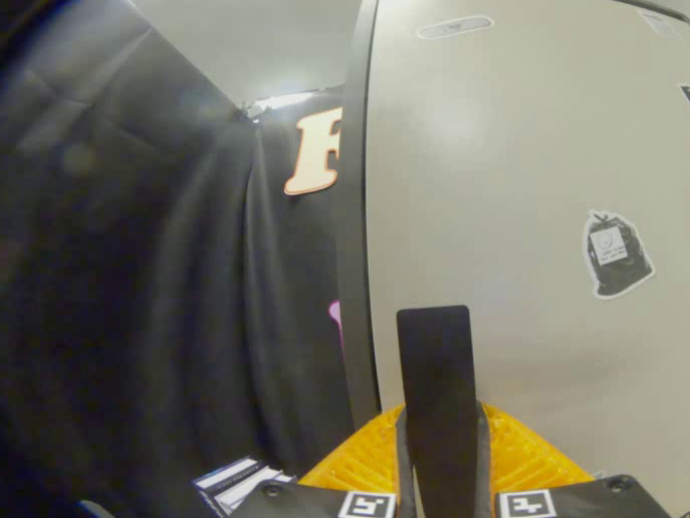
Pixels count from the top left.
Operator: Please tell me the depth of the spot at pixel (305, 402) as seen from the camera.
1. 126 centimeters
2. 85 centimeters
Robot: 2
Operator: What distance is the spot at pixel (188, 243) from the camera at?
1. 82 centimeters
2. 41 centimeters
3. 164 centimeters
Robot: 1
Operator: The spot at pixel (218, 342) vs the spot at pixel (315, 105), which is nearer the lens?
1. the spot at pixel (315, 105)
2. the spot at pixel (218, 342)
Robot: 2
Operator: how far away is the spot at pixel (318, 175) from the spot at pixel (188, 243)
1. 104 centimeters
2. 67 centimeters
3. 43 centimeters
Robot: 3
Operator: Compute the depth of the spot at pixel (318, 175) in camera coordinates.
1. 159 centimeters
2. 95 centimeters
3. 267 centimeters
4. 446 centimeters
Robot: 2
